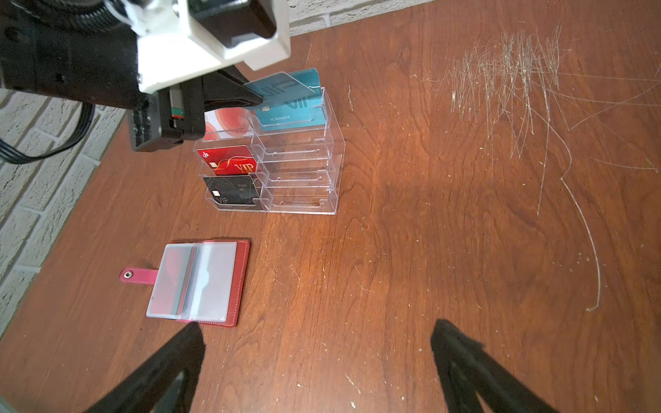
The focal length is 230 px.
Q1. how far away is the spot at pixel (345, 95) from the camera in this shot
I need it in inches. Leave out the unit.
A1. 14.8

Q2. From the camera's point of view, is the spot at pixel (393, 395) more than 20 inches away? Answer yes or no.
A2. no

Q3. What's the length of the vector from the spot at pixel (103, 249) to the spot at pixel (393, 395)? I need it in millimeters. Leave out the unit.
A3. 534

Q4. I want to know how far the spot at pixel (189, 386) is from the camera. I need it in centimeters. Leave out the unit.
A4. 8.3

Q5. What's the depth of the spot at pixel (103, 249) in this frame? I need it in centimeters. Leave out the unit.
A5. 44.1

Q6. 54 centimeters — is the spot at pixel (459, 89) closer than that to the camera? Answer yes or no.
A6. yes

